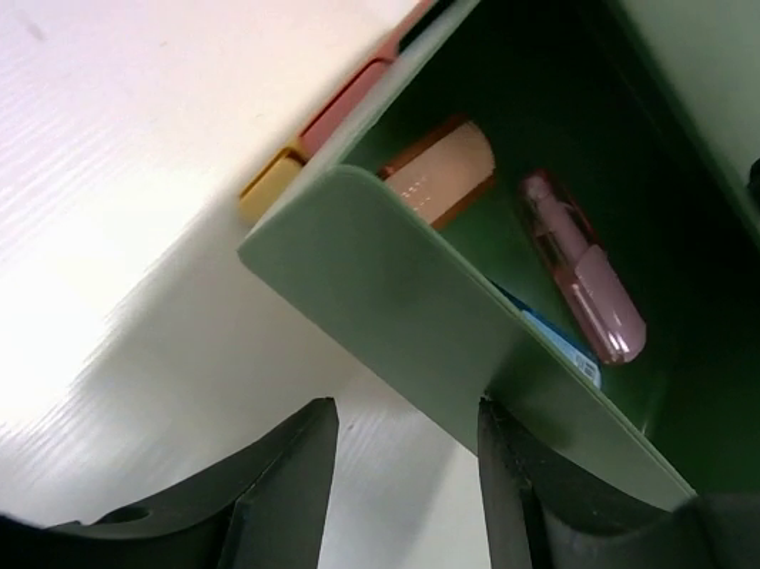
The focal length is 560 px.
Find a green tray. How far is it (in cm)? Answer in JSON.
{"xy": [559, 84], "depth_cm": 21.5}
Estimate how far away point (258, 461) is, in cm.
9.8
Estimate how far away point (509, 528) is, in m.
0.098
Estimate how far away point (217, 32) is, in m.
0.312
